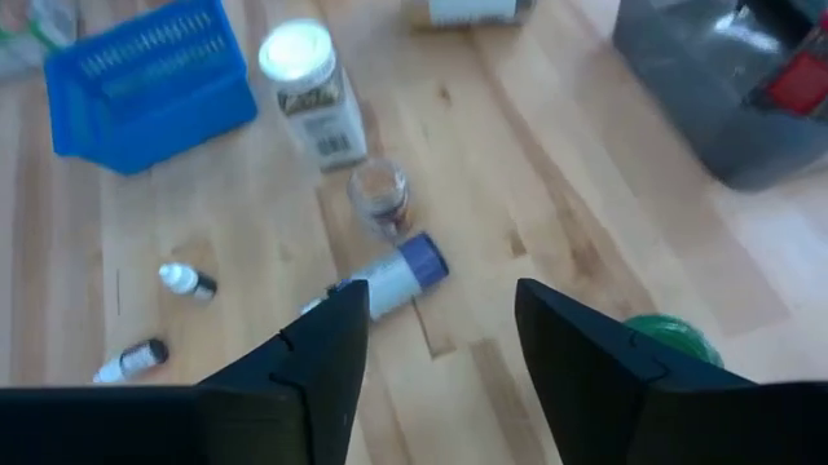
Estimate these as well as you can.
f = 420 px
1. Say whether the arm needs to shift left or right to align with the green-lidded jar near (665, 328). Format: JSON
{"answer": "right"}
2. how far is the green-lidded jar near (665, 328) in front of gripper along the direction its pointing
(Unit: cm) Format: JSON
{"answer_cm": 4.6}
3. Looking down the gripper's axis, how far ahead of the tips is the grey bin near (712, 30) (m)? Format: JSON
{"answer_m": 0.289}
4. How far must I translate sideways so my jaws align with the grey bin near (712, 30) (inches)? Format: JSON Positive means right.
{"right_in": 9.4}
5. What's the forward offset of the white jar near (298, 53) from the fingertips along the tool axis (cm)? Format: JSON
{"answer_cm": 17.2}
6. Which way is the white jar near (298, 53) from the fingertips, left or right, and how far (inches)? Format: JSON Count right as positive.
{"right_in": -3.1}
